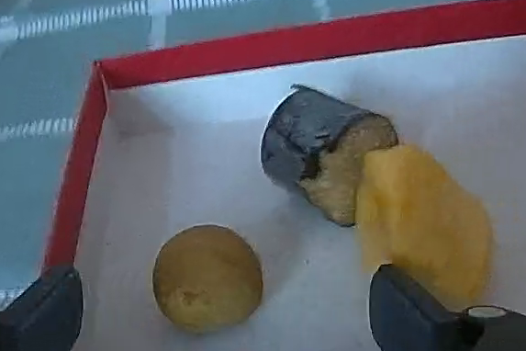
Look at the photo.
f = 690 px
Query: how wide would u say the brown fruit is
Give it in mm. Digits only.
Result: 29
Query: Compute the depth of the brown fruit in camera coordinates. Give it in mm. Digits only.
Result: 171
